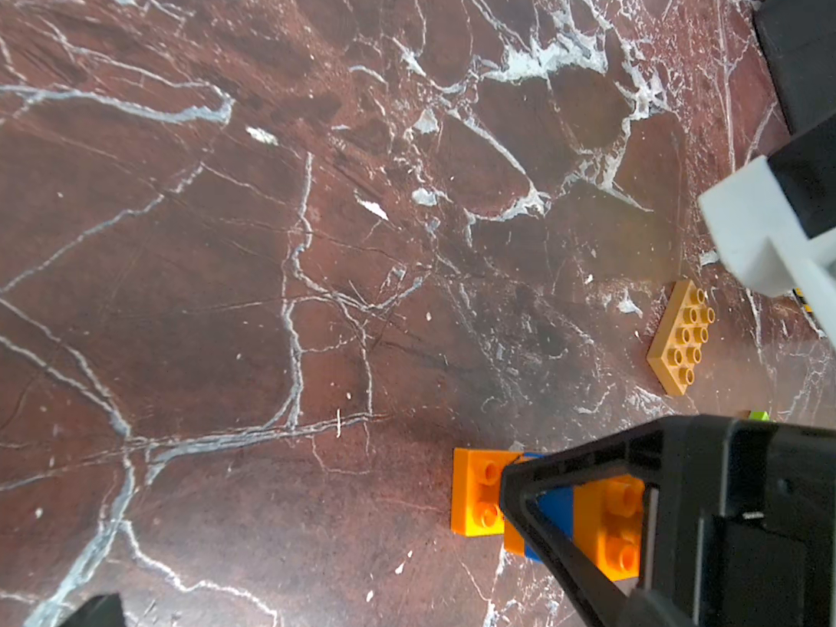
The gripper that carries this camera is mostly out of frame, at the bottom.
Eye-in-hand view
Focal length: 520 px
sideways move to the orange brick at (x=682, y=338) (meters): 0.187 right
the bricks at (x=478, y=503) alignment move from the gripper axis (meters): 0.044 right / 0.067 down
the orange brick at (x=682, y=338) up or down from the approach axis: down
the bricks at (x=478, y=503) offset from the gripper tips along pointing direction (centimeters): 9.3
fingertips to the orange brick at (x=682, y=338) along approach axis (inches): 8.2
